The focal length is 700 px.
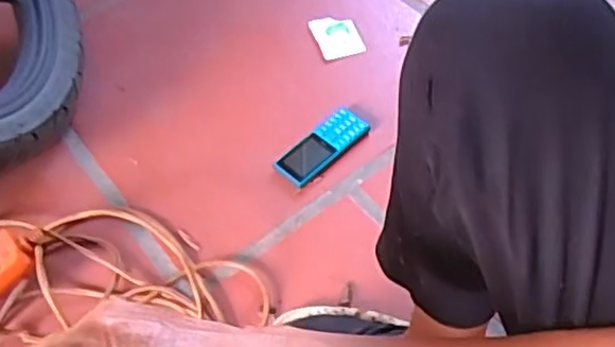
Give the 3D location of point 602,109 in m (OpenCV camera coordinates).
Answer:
(0.143, -0.031, 0.333)

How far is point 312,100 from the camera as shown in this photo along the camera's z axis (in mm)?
923

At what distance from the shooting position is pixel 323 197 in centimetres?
83.6

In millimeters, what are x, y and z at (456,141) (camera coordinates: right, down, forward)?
(77, -17, 359)

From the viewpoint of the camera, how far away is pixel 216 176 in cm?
86.3

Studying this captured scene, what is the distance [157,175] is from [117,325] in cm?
53.5

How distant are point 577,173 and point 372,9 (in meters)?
0.722

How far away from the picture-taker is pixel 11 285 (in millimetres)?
737

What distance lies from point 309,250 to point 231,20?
0.413 m

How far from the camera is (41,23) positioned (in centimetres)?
93.1

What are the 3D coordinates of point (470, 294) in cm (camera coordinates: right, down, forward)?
(11.6, 8.6, 49.6)

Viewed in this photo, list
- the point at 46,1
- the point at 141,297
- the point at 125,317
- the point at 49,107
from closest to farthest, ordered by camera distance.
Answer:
the point at 125,317, the point at 141,297, the point at 49,107, the point at 46,1

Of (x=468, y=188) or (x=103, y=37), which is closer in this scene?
(x=468, y=188)

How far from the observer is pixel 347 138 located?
87.0 cm

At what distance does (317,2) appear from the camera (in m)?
1.032

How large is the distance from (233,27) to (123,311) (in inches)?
28.67

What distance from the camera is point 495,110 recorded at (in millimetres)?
340

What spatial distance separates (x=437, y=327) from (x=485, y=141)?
0.774 ft

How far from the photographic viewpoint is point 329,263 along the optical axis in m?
0.787

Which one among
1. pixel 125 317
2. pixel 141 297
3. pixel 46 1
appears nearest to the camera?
pixel 125 317

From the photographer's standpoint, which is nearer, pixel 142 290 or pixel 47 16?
pixel 142 290

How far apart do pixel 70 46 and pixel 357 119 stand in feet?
1.312

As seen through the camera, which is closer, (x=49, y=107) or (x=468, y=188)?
(x=468, y=188)
